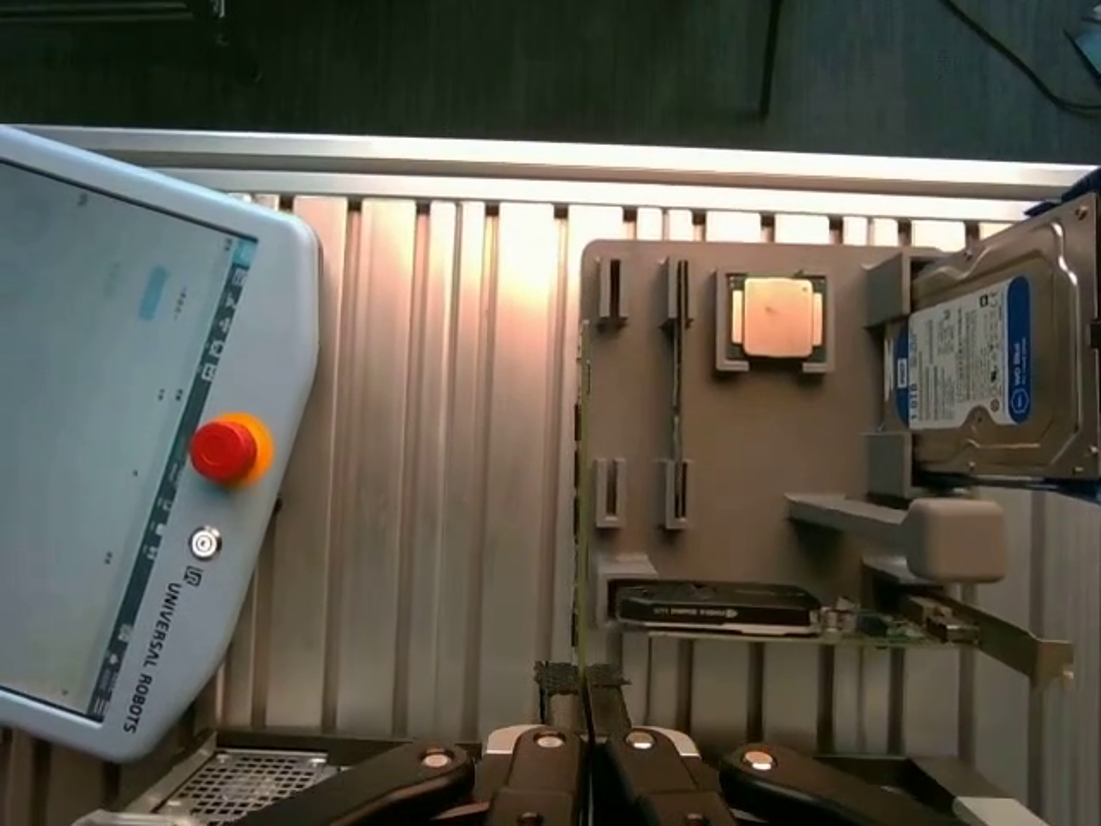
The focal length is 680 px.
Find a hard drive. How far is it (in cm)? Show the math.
Position in the image: (991, 360)
Opposite edges: (991, 238), (991, 479)
Size in pixels = 479 - 238 = 241 px
Physical size ~ 10.2 cm
Depth = focal length * physical size / size in pixels = 680 * 10.2 / 241 = 28.8 cm
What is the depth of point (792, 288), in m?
0.367
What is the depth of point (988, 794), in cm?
32.5
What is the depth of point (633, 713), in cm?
37.9
